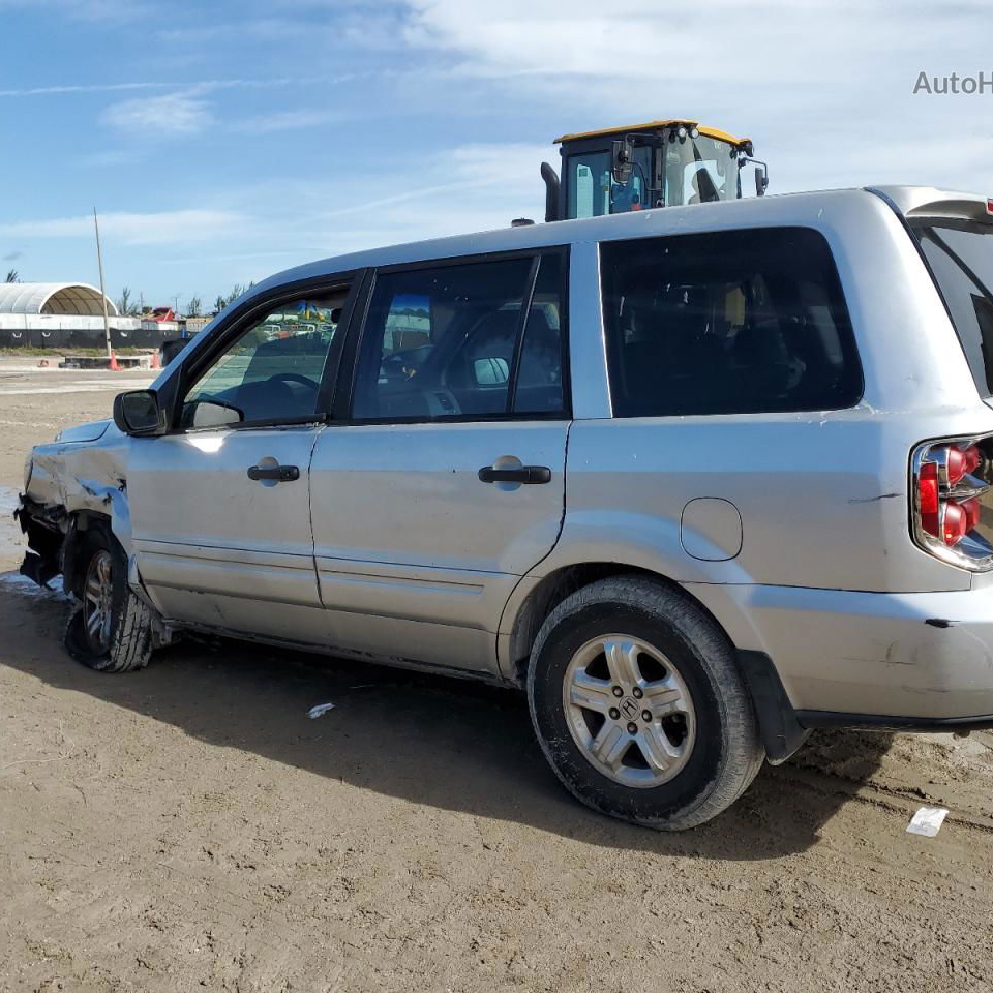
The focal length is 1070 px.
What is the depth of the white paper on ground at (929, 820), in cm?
344.1
